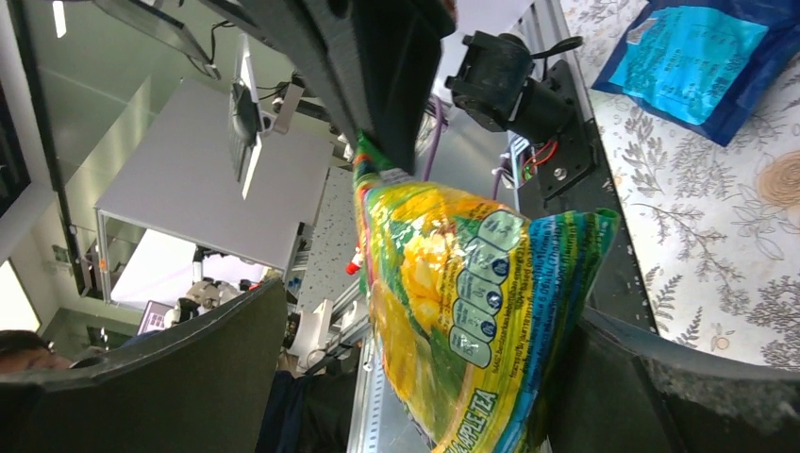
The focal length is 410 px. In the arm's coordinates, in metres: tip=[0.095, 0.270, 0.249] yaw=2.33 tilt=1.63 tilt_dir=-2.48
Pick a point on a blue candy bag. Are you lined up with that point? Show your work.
Blue candy bag: at (704, 51)
Where the gripper would land if it went straight down: (773, 413)
Offset right in the picture ≈ 0.115 m (as if seen from straight overhead; perspective puts the point's pixel left of the landing spot)
Offset up in the picture ≈ 0.217 m
Picture right, in the arm's axes = (cos(yaw), sin(yaw)) = (cos(2.33), sin(2.33)) = (-0.688, 0.725)
Picture up, in the arm's axes = (-sin(yaw), cos(yaw)) = (-0.725, -0.688)
Move = offset right · picture right + offset up · picture up = 0.115 · (-0.688, 0.725) + 0.217 · (-0.725, -0.688) = (-0.236, -0.066) m
New position = tip + move = (0.095, 0.270) + (-0.236, -0.066) = (-0.141, 0.204) m
Distance to move = √((-0.236)² + (-0.066)²) = 0.245 m
Lined up (within 0.02 m)? 0.245 ≥ 0.02, so no
